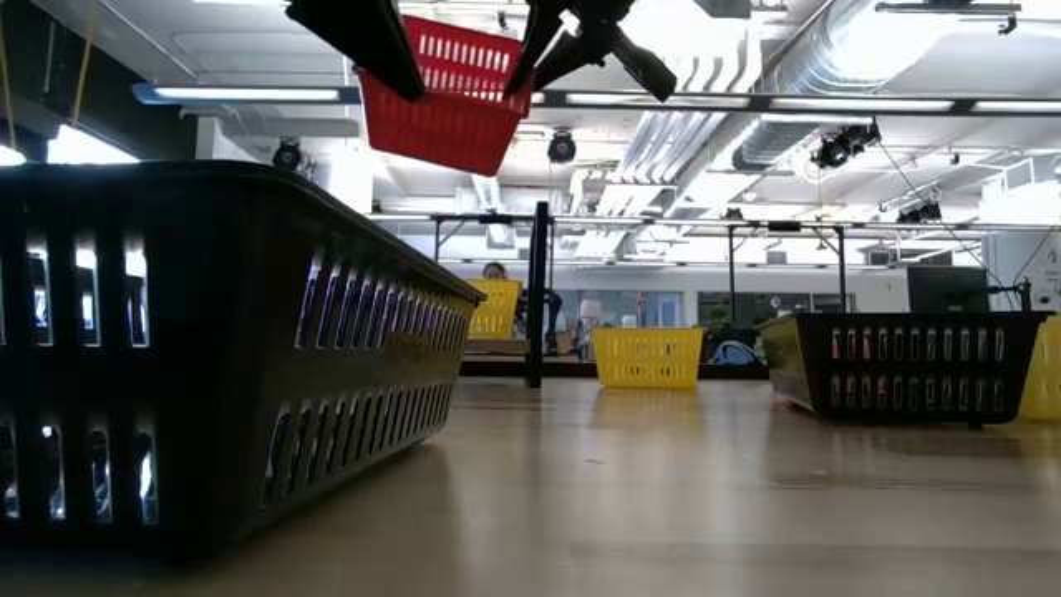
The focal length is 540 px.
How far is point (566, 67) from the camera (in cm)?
39.9
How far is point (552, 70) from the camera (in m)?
0.401
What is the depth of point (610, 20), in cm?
39.1
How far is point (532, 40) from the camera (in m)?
0.387
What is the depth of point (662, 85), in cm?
40.6
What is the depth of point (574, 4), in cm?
39.3
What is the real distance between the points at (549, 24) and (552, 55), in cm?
3.0
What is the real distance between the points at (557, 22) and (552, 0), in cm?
1.5
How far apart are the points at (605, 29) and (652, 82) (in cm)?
5.1
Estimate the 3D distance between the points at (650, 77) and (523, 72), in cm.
9.5
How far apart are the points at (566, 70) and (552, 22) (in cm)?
3.6
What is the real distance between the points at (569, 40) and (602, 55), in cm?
2.7
